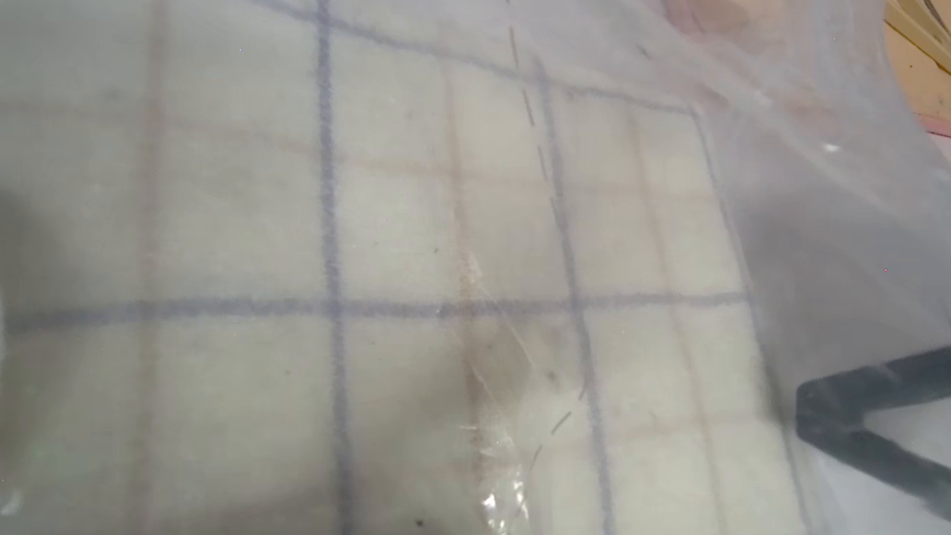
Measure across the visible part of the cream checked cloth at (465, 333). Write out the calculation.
Physical size: about 17.1 cm
Edges: (8, 339), (752, 330)
Apparent size = sqrt((752 - 8)^2 + (339 - 330)^2) = 744 px
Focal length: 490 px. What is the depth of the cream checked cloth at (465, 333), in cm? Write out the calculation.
Depth = focal length * physical size / apparent size = 490 * 17.1 / 744 = 11.3 cm
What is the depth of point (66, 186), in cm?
8.2
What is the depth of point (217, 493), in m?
0.081
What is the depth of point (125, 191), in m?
0.086
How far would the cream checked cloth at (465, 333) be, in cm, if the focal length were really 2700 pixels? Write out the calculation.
Depth = focal length * physical size / apparent size = 2700 * 17.1 / 744 = 62.1 cm
